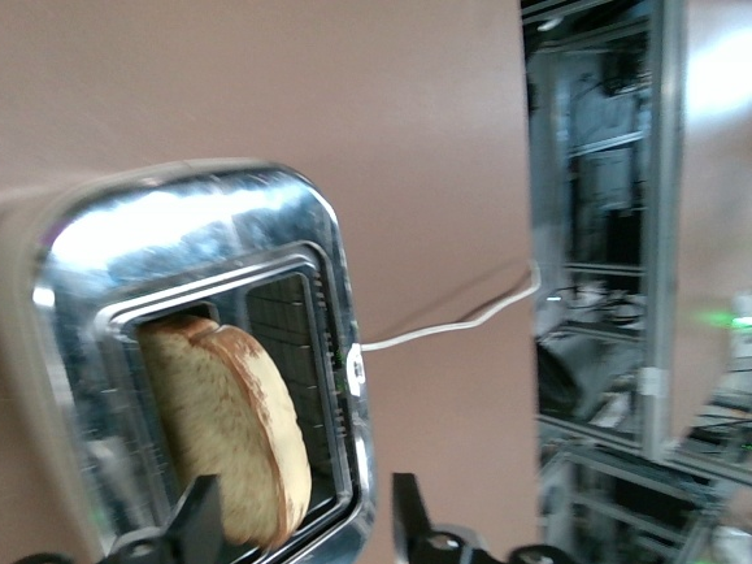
(1) Estimate the distance between the camera and the bread located at (226, 442).
Solution: 20.5 cm.
(2) how long the bread located at (226, 442) in real life
Solution: 10.4 cm.
